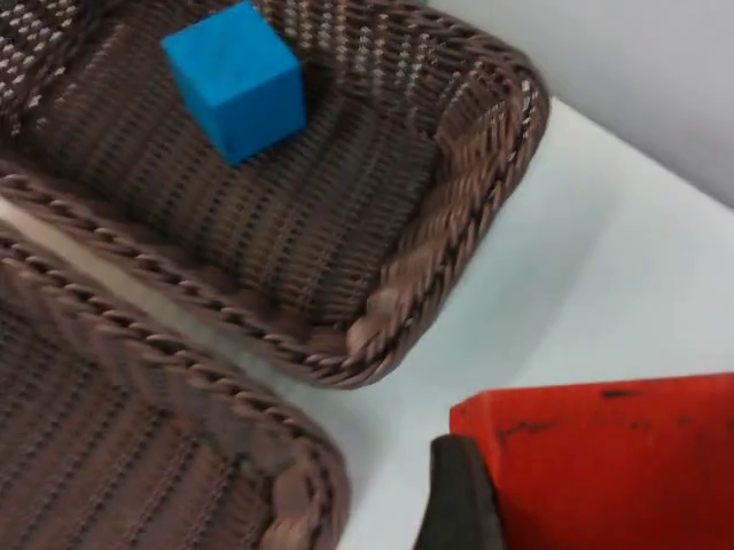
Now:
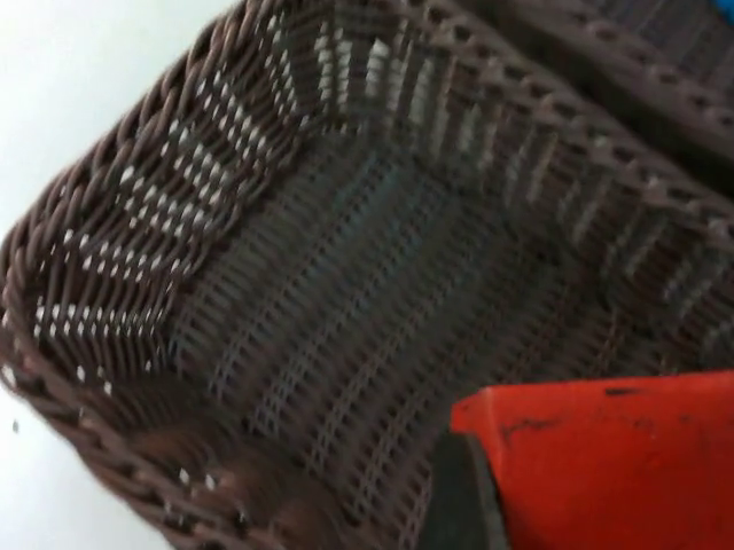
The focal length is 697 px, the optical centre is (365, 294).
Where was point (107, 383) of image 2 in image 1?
out of view
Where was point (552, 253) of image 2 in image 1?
[98, 365]
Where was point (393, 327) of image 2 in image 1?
out of view
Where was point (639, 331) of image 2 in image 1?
[164, 419]
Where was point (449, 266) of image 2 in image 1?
[20, 385]
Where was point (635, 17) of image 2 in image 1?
[169, 168]
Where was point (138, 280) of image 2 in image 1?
out of view
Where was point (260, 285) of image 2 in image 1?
out of view
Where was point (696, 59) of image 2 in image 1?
[215, 196]
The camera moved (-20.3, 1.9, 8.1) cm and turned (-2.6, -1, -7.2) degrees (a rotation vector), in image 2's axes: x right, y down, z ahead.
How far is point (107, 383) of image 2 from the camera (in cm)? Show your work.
In image 1: out of view, so can't triangulate
Estimated depth: about 23.2 cm
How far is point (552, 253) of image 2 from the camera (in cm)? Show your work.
In image 1: (98, 365)
Lens distortion: small
With the camera's turn undone = (98, 365) rotated by (2.6, 1, 7.2) degrees = (108, 300)
Disparity in x = 108 - 552 = -444 px
Pixels from centre = 108 - 365 = -257 px
Depth = (focal length * move right - pixels from centre * move ahead) / disparity = (697 * (-20.3) - (-257) * 8.1) / (-444) = (-14149.1 - (-2081.7)) / (-444) = -12067.4 / (-444) = 27.2 cm
